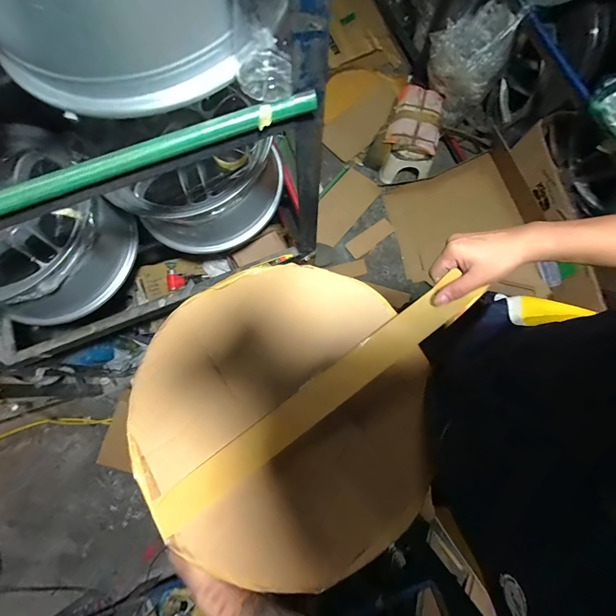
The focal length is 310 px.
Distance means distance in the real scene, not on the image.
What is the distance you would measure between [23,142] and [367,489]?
1124 millimetres

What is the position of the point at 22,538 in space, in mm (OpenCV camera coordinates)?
(-1264, 1021, 1377)

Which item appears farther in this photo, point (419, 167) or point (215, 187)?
point (419, 167)

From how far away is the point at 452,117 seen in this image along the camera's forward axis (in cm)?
159.8

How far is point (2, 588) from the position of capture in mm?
1337

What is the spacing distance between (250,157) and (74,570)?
1.86 m

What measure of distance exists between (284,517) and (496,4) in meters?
1.82

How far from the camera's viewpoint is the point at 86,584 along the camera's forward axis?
1.37m

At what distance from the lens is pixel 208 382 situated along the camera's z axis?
1.478ft

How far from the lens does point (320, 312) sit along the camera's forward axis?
1.560 feet

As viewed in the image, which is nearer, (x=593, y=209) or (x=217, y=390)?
(x=217, y=390)

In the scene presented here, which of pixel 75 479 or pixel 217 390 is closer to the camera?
pixel 217 390

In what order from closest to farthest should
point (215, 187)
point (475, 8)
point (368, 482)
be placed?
point (368, 482), point (215, 187), point (475, 8)

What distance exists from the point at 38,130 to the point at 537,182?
181.4 centimetres

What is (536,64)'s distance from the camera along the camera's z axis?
1365 mm

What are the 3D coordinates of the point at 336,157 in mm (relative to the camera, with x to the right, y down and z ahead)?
(168, -882, 1827)

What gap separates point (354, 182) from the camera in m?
1.78

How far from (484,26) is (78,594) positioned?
2.90 m

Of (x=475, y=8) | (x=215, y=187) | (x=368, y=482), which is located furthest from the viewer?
(x=475, y=8)

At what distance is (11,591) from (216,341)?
1885mm

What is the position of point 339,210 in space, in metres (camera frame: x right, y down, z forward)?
(0.189, -0.594, 1.889)

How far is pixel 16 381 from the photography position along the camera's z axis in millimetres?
1116

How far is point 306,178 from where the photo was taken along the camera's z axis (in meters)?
0.58
